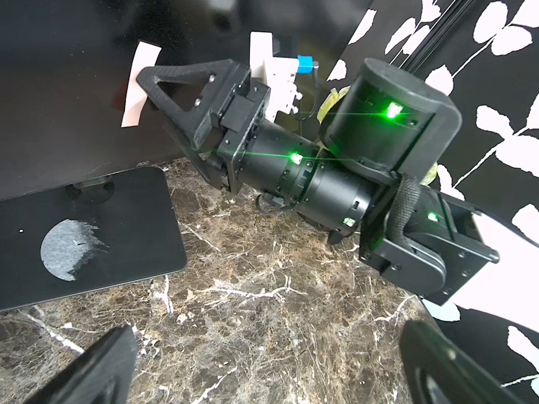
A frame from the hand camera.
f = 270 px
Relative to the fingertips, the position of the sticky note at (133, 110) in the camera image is higher.
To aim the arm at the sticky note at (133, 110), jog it 0.12m to the left and 0.03m up.
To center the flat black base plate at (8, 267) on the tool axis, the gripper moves 0.32m to the left and 0.15m down.
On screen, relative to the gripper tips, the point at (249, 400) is lower.
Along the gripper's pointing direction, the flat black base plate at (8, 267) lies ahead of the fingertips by 0.20m.
